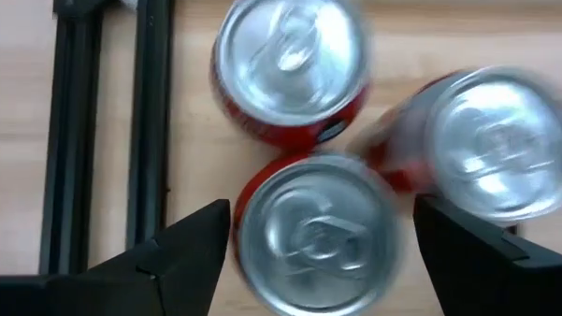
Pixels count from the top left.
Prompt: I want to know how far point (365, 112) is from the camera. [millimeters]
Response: 228

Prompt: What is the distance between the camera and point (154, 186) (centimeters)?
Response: 21.0

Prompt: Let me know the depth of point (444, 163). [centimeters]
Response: 10.2

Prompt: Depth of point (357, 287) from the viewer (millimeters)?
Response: 101

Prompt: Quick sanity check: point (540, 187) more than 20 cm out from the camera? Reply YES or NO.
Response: NO

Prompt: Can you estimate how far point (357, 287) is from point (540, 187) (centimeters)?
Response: 7.1

